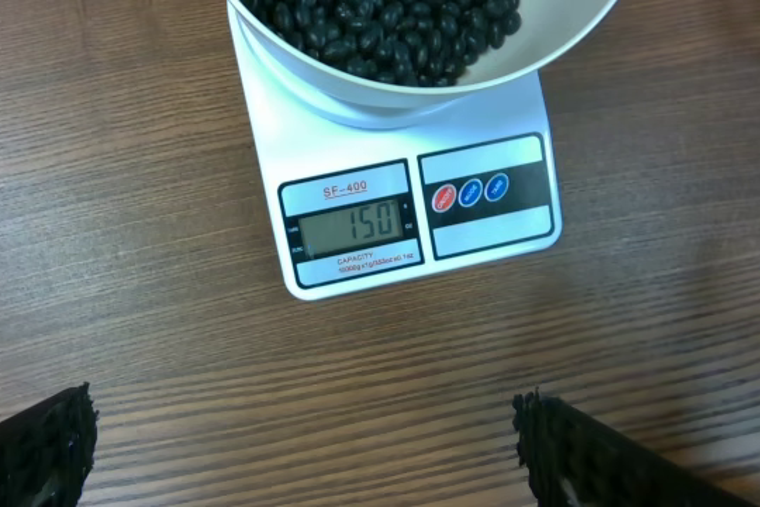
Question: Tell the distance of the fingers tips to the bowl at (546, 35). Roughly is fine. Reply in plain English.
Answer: The gap from the gripper tips to the bowl is around 173 mm.

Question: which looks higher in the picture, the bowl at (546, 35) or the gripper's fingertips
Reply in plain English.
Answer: In the picture, the bowl at (546, 35) appears higher than the gripper's fingertips.

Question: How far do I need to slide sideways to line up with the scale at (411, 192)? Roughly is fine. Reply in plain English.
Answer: Seen from the wrist camera, the scale is offset from the fingertips by 49 mm right.

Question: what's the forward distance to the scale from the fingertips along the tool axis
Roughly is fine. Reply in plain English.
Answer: Ignoring sideways offset, the scale is ahead of the fingertips along the approach axis by 155 mm.

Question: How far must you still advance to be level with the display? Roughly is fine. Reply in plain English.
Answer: Counting only the direction the gripper points, the display is ahead of the jaw tips by 148 mm.

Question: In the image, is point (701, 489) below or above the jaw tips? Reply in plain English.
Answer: In the image, point (701, 489) is below the jaw tips.

